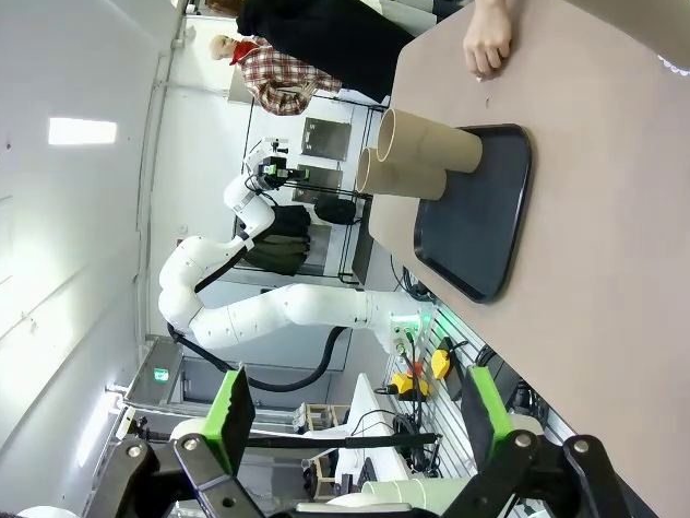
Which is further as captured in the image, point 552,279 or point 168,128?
point 168,128

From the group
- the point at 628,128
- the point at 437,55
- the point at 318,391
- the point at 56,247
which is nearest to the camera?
the point at 628,128

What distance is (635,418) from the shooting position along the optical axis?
0.28 m

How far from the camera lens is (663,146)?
28.4cm

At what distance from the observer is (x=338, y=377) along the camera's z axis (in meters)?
4.60

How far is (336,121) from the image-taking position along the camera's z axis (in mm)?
4081

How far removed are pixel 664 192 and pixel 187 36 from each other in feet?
15.64

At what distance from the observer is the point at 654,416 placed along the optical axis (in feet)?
0.85

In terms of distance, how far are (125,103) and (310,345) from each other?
320.9cm

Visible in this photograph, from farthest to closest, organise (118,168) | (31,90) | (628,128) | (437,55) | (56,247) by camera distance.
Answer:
(118,168) > (56,247) > (31,90) > (437,55) > (628,128)

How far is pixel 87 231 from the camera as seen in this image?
274.1 centimetres

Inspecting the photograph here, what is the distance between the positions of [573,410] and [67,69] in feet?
9.99

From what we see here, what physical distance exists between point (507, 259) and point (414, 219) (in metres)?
0.37

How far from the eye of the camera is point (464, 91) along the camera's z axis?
683 mm

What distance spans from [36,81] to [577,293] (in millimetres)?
2718

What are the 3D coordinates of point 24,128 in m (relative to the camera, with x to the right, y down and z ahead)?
(-1.878, -0.789, 1.711)

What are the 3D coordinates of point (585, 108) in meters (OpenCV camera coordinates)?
(0.284, -0.178, 0.388)

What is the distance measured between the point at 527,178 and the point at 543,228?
0.07 metres

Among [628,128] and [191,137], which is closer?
[628,128]

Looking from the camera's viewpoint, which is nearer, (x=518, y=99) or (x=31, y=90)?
(x=518, y=99)

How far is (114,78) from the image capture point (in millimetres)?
2709

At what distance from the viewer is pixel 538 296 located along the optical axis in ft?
1.52

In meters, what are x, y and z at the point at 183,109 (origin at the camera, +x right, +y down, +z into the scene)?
(-1.771, -1.664, 3.966)
